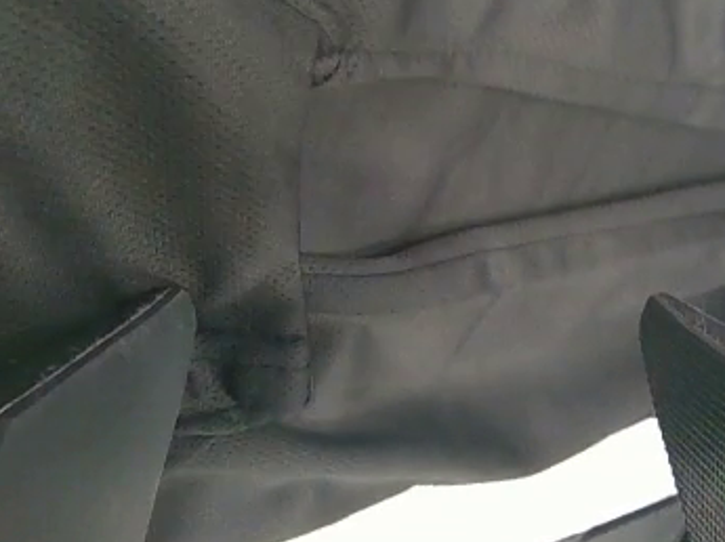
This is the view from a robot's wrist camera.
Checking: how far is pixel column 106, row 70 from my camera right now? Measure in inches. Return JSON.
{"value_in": 4.7}
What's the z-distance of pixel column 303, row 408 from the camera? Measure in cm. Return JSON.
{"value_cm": 19.3}
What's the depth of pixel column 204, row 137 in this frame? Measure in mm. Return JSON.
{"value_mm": 136}
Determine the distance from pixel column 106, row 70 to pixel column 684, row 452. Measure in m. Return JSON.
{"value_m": 0.103}
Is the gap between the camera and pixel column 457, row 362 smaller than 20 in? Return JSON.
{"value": true}
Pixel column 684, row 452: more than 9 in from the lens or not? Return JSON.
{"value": false}
